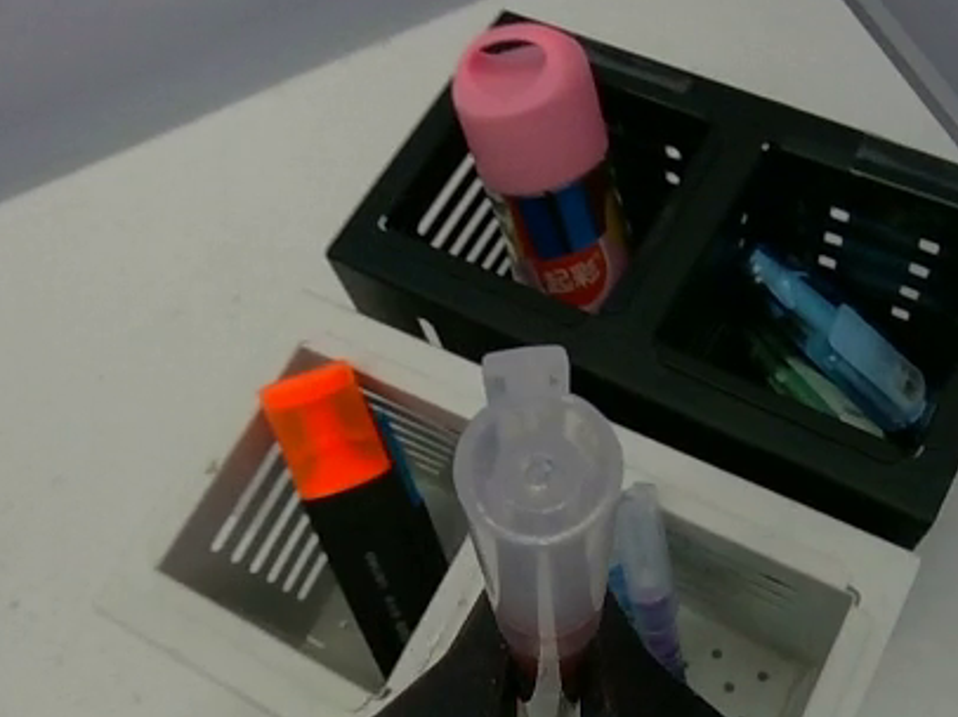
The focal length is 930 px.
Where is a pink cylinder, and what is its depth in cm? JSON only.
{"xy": [525, 83], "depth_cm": 26.7}
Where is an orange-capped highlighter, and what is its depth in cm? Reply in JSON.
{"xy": [371, 524], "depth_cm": 26.2}
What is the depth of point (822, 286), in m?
0.315
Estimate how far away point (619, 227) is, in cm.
30.3
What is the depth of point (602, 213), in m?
0.296
